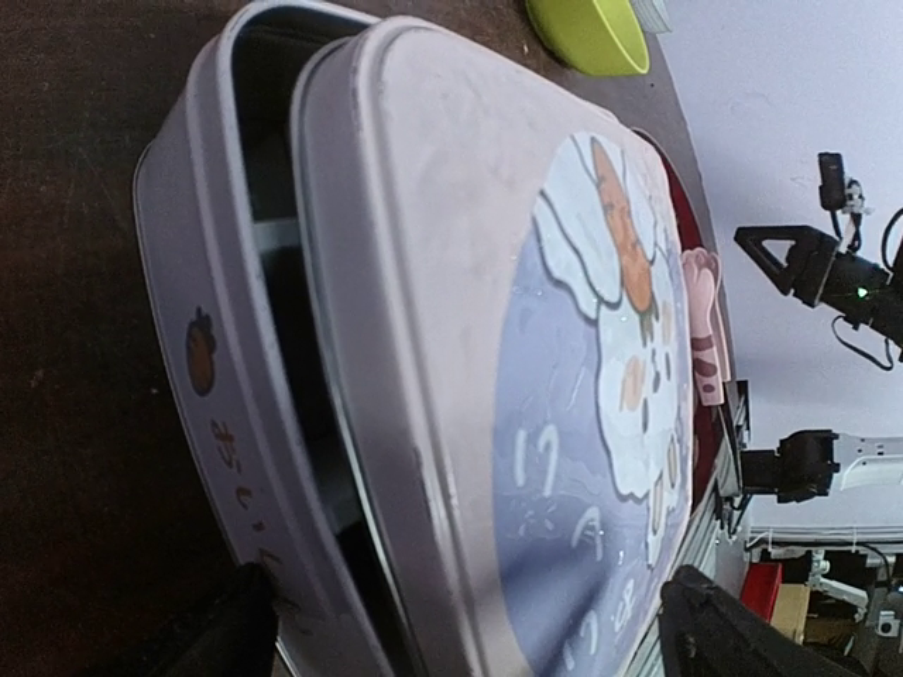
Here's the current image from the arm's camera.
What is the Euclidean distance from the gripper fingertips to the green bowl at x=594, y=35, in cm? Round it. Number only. 29
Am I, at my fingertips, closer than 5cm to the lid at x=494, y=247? no
